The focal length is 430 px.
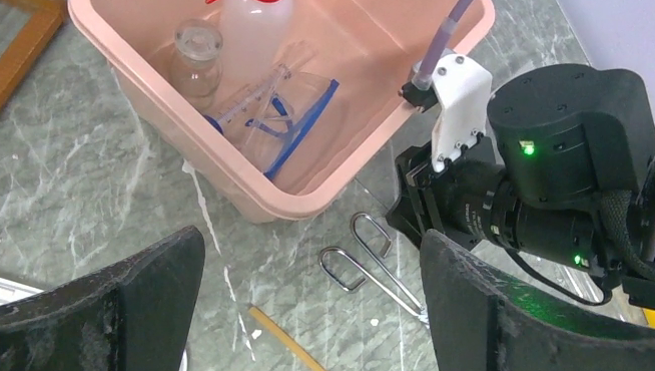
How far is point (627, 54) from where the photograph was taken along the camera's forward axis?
651 millimetres

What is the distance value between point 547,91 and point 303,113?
0.26 meters

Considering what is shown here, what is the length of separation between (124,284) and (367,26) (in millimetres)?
444

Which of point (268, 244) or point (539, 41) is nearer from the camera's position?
point (268, 244)

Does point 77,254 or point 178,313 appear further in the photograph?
point 77,254

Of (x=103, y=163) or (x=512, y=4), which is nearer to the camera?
(x=103, y=163)

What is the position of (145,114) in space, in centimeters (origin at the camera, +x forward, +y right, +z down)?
(38.7, -16.3, -6.3)

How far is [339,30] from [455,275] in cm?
43.9

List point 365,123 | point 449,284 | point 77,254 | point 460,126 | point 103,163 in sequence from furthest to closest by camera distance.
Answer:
point 365,123, point 103,163, point 77,254, point 460,126, point 449,284

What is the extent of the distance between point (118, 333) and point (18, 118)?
0.36 m

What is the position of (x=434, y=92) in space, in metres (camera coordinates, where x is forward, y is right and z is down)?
(0.305, 0.076, -0.065)

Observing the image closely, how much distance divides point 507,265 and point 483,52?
0.28 meters

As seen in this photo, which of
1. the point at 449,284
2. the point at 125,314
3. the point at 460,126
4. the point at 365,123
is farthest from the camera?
the point at 365,123

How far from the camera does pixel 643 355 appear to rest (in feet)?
0.14

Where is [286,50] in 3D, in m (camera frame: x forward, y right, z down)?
(0.462, -0.043, -0.144)

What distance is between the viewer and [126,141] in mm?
387

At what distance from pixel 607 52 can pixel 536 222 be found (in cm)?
56.7

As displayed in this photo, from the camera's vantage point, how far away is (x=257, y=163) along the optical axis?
1.334ft

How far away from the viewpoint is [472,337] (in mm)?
94

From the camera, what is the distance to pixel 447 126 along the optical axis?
0.986ft

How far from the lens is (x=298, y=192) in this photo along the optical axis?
42.2 centimetres

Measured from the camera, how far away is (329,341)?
0.39m

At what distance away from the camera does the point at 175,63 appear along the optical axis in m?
0.36
